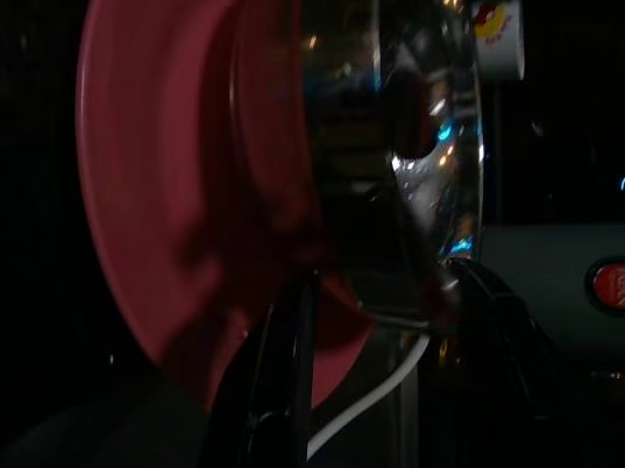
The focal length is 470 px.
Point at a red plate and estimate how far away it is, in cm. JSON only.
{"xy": [200, 196], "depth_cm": 14.3}
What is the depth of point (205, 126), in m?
0.15
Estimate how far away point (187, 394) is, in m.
0.12
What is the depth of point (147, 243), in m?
0.11
